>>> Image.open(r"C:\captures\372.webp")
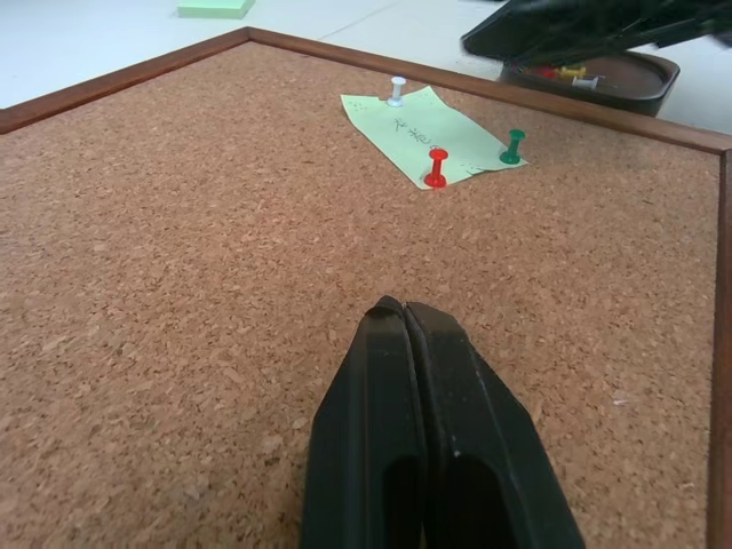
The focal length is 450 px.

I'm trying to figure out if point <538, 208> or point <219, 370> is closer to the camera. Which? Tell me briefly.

Point <219, 370>, it seems.

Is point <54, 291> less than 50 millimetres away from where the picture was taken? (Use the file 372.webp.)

No

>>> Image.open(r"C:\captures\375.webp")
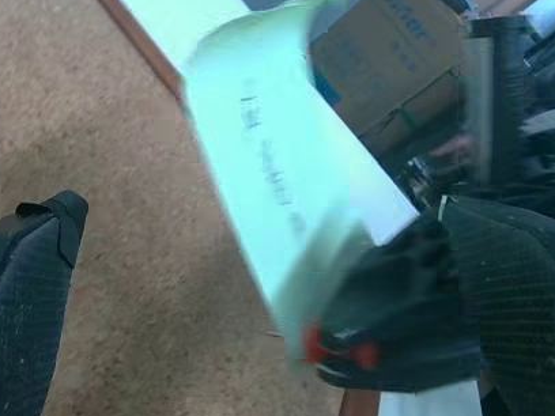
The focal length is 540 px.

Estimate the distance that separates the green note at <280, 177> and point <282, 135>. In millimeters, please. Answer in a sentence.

It comes to 10 millimetres.

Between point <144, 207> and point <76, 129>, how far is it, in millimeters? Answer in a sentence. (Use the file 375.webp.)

The distance is about 36 millimetres.

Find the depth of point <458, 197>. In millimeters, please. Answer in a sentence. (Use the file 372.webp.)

It's about 160 millimetres away.

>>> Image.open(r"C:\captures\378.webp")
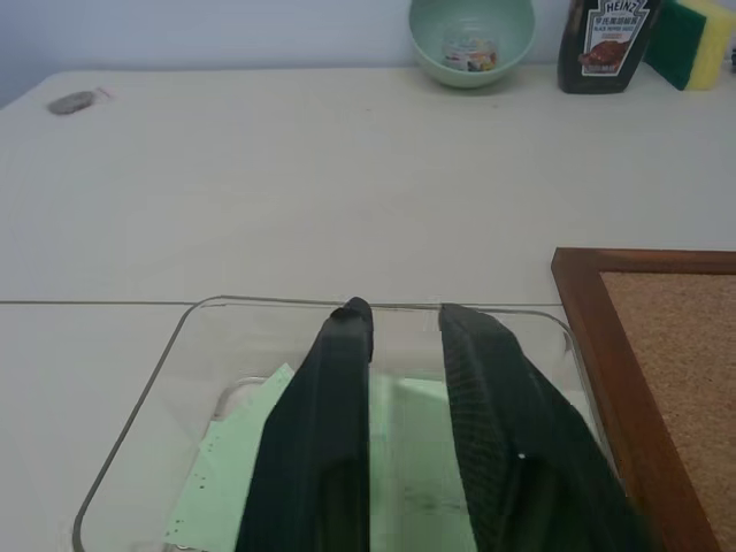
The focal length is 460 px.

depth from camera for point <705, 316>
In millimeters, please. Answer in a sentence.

Point <705, 316> sits about 228 millimetres away.

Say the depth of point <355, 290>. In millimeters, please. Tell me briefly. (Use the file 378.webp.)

271 millimetres.

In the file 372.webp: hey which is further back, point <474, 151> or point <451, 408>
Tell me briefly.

Point <474, 151>.

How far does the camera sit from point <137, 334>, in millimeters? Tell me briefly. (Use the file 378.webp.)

253 millimetres from the camera.

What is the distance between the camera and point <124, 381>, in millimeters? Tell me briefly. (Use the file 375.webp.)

About 138 millimetres from the camera.

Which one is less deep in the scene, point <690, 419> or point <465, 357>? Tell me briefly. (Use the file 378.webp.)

Looks like point <465, 357>.

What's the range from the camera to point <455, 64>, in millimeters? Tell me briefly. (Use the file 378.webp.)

Roughly 479 millimetres.

